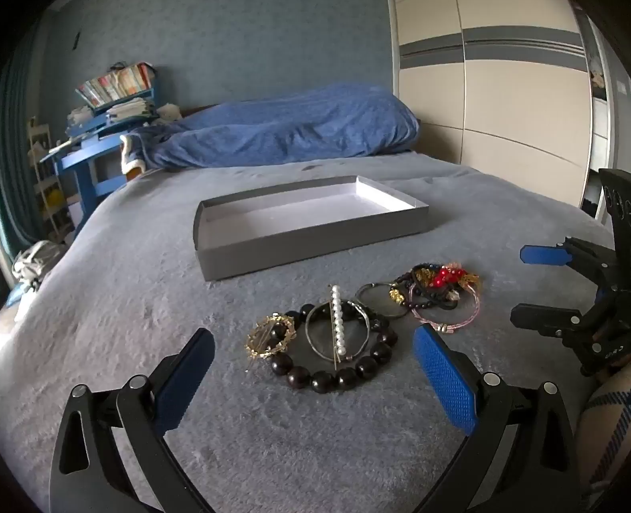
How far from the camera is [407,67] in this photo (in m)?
1.521

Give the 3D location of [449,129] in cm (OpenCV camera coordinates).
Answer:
(93.9, -89.2, 137.0)

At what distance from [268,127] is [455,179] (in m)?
0.776

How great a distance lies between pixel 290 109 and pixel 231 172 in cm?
57.4

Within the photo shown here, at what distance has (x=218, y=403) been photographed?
12.1 centimetres

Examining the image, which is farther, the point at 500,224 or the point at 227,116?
the point at 227,116

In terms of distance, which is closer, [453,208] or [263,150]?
[453,208]

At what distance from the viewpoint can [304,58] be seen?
1434 mm

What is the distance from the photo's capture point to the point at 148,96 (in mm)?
1082

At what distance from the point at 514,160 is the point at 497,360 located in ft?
4.648

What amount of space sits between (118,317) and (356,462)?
0.236 m

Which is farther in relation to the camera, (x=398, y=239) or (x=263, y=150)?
(x=263, y=150)

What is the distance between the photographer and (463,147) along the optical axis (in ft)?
4.273

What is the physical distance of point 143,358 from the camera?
0.144 metres

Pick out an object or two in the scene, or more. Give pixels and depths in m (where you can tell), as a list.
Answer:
- empty tray (314, 243): 0.255 m
- dark bead bracelet (321, 381)
- grey bedspread (115, 300): 0.201 m

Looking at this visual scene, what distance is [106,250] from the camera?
0.956 ft

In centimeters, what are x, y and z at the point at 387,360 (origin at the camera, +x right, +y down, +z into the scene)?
(4.7, 6.8, 14.5)

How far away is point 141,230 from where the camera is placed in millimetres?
361
